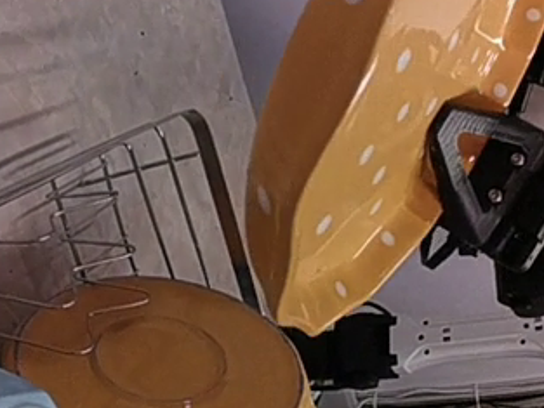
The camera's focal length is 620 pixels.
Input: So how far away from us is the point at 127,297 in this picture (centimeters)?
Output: 39.0 centimeters
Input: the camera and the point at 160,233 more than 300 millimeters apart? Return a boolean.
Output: true
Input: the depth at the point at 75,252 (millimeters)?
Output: 448 millimeters
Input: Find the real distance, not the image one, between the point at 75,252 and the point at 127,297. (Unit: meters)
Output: 0.083 meters
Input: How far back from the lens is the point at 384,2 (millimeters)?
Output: 160 millimeters
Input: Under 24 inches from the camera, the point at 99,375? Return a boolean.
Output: true
